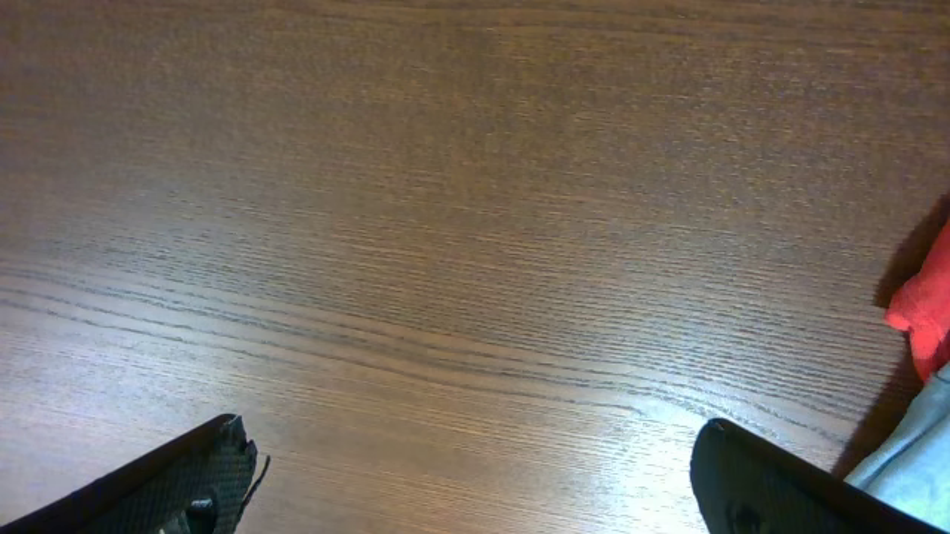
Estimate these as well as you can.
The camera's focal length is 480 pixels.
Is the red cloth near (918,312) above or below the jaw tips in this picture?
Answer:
above
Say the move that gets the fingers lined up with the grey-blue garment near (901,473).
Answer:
19.0cm right, then 10.0cm down
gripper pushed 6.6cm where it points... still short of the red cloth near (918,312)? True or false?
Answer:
true
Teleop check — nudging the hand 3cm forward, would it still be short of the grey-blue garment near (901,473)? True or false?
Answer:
true
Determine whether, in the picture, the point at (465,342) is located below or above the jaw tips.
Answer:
above
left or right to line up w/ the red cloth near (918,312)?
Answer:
right
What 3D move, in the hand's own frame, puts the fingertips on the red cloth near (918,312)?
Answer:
18.0cm right, then 2.6cm down, then 9.7cm forward
